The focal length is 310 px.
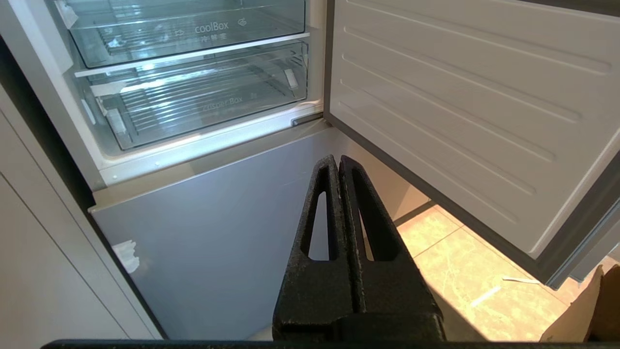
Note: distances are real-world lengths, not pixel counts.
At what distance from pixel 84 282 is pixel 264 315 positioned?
57.7 centimetres

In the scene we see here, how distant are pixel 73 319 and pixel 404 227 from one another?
133.4 cm

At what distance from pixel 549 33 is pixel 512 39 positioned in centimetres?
3.8

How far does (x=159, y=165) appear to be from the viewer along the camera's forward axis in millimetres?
665

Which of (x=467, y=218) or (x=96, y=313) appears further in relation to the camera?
(x=96, y=313)

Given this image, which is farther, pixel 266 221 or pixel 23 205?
pixel 266 221

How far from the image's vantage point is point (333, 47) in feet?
2.18

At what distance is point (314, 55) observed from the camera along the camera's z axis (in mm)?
747

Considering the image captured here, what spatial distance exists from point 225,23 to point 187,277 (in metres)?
0.60

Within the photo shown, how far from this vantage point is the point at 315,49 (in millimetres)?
739

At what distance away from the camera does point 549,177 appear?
0.38m

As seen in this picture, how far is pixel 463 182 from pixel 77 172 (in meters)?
0.71

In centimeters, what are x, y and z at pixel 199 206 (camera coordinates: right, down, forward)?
(-24.7, 7.3, 69.8)

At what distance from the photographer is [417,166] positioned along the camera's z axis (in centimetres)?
57.1

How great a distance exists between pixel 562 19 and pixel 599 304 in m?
0.95

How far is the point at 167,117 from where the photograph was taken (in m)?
0.64

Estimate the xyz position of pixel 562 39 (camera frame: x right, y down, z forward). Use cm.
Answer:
(26.5, -14.1, 32.7)

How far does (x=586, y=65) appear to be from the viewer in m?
0.32

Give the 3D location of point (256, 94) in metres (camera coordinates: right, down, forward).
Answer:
(-0.124, -0.183, 0.728)

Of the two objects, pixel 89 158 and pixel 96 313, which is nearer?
pixel 89 158

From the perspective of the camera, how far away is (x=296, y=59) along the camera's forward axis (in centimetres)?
73.8
